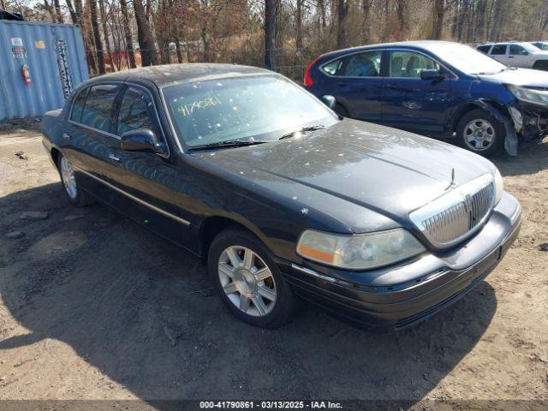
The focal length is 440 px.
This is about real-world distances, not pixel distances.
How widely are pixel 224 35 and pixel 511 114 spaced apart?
50.8ft

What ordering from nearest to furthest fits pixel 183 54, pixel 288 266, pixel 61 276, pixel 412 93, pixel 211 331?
pixel 288 266 → pixel 211 331 → pixel 61 276 → pixel 412 93 → pixel 183 54

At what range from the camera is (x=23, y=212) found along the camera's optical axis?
5.39 metres

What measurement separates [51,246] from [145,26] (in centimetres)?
1365

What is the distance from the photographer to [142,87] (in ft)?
12.6

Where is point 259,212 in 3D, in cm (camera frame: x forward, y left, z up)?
(275, 9, -5)

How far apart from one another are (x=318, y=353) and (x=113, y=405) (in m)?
1.26

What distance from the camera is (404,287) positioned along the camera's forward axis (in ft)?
7.80

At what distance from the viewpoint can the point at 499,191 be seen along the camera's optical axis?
332cm

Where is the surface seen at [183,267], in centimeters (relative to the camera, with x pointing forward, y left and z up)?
(399, 81, -56)

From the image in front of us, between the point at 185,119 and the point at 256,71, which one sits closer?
the point at 185,119

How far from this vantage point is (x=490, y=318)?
10.2 feet

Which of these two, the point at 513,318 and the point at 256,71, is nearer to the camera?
the point at 513,318

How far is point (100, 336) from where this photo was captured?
3.15 m

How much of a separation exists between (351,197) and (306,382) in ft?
3.70

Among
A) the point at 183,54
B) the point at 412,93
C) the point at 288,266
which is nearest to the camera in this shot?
the point at 288,266

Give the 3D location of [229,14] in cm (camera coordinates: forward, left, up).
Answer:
(1859, 185, 802)

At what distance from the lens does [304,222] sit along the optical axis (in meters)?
2.53

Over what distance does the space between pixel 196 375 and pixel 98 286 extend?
4.93ft

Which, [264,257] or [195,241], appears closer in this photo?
[264,257]

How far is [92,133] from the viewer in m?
4.52

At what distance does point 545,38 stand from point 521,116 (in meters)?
62.3

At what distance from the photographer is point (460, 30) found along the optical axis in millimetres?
47625
